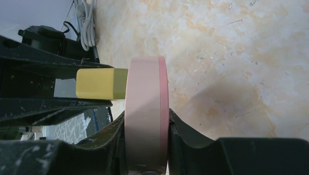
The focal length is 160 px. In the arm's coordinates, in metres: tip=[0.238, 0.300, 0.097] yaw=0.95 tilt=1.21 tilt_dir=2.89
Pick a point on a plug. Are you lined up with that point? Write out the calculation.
Plug: pixel (83, 10)
Spot straight below the gripper: (194, 113)
Gap right in the picture ≈ -0.322 m
Gap up in the picture ≈ 0.304 m
Picture right, in the arm's axes = (cos(yaw), sin(yaw)) = (cos(0.95), sin(0.95)) = (0.582, 0.813)
Picture up, in the arm's axes = (-sin(yaw), cos(yaw)) = (-0.813, 0.582)
Move = gap right × picture right + gap up × picture up = -0.322 × (0.582, 0.813) + 0.304 × (-0.813, 0.582) = (-0.435, -0.085) m
Target = tip + move = (0.238, 0.300) + (-0.435, -0.085) = (-0.197, 0.215) m
Distance to move = √((-0.435)² + (-0.085)²) = 0.443 m
Lined up (within 0.02 m)? 0.443 ≥ 0.02, so no
